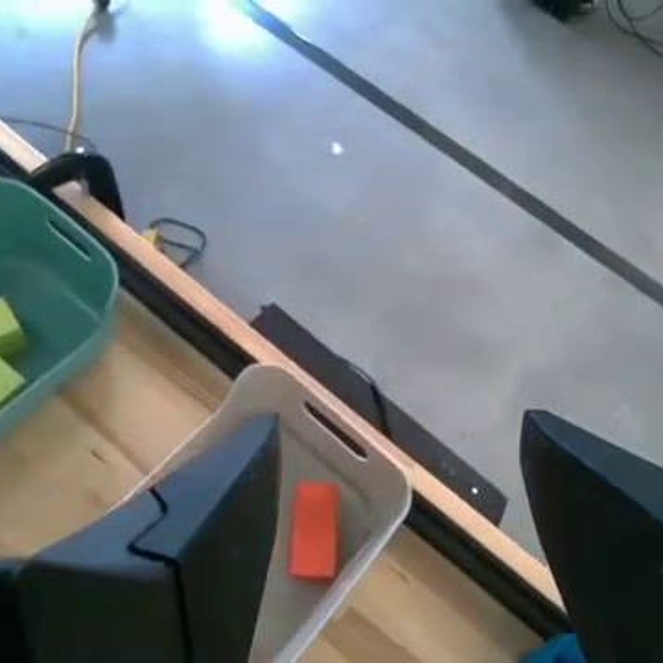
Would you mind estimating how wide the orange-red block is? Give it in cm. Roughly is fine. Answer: About 3 cm
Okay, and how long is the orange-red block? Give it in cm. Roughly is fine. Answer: About 6 cm
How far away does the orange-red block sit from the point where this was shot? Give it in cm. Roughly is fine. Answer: About 41 cm
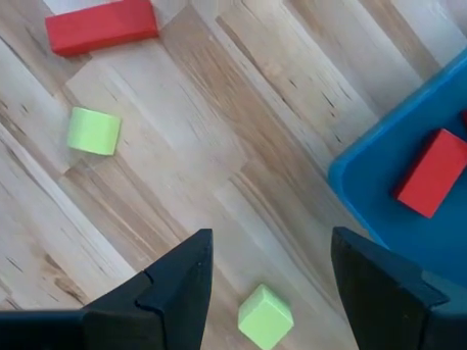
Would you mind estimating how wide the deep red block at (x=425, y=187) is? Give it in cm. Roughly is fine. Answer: About 3 cm
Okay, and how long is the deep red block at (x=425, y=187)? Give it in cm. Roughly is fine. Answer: About 6 cm
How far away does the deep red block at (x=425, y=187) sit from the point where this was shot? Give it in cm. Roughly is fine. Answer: About 24 cm
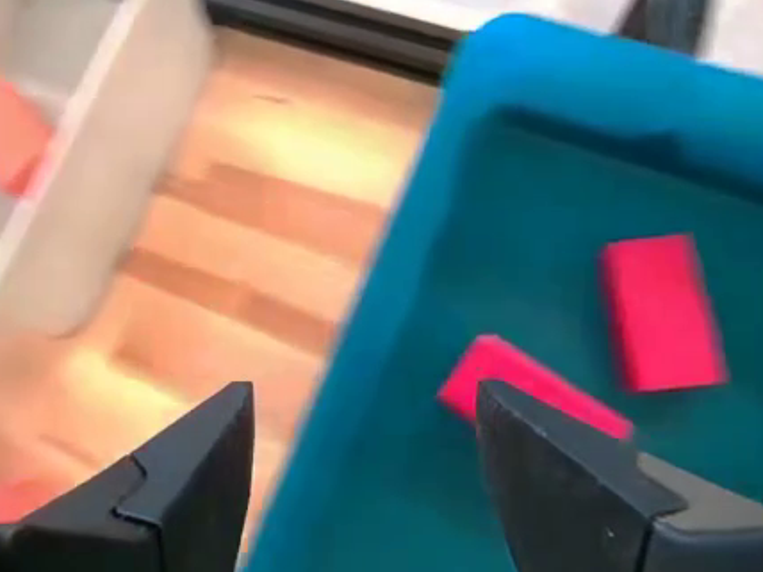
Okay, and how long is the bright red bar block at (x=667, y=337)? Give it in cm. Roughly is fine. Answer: About 6 cm
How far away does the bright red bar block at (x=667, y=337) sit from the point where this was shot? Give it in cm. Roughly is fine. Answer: About 22 cm
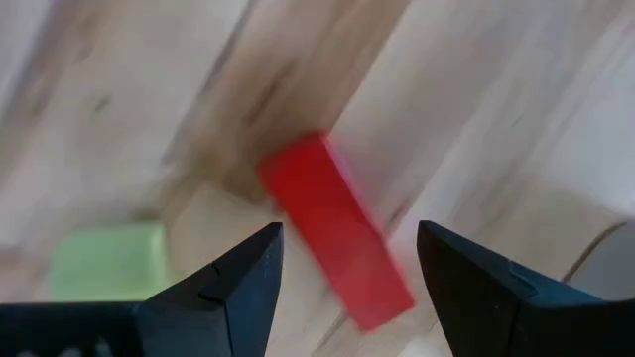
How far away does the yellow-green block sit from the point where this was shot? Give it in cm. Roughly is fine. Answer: About 11 cm
